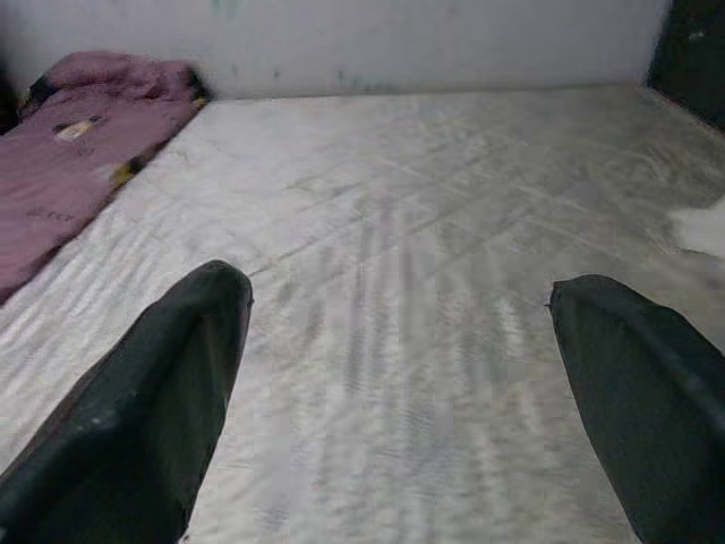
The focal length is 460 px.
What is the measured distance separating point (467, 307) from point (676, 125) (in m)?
0.794

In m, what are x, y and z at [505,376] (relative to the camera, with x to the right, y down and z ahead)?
(0.165, 0.126, 0.531)

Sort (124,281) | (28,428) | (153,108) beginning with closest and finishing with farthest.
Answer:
(28,428) → (124,281) → (153,108)

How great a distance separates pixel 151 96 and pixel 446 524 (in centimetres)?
126.2

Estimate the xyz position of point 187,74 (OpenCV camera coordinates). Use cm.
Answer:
(-46.6, -51.4, 123.0)

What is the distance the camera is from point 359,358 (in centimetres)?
56.3

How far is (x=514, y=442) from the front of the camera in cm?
46.8

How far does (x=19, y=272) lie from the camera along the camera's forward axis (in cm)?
72.0

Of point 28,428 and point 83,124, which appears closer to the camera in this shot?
point 28,428

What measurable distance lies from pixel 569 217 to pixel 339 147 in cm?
51.3

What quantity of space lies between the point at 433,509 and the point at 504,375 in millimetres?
177

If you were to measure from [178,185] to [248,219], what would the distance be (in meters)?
0.225

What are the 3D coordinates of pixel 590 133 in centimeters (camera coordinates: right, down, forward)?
(51.2, -30.0, 103.3)

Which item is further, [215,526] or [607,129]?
[607,129]

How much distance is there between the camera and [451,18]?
1203 mm

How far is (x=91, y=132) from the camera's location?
111.6cm

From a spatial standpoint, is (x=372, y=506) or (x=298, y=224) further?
(x=298, y=224)

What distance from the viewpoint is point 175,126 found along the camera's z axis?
45.40 inches

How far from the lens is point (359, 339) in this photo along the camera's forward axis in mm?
588

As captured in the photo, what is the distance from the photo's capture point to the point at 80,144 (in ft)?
3.487

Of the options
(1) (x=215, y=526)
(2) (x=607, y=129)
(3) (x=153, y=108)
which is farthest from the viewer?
(3) (x=153, y=108)

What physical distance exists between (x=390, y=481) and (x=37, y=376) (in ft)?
1.489

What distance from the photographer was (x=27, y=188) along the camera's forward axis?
3.015 feet
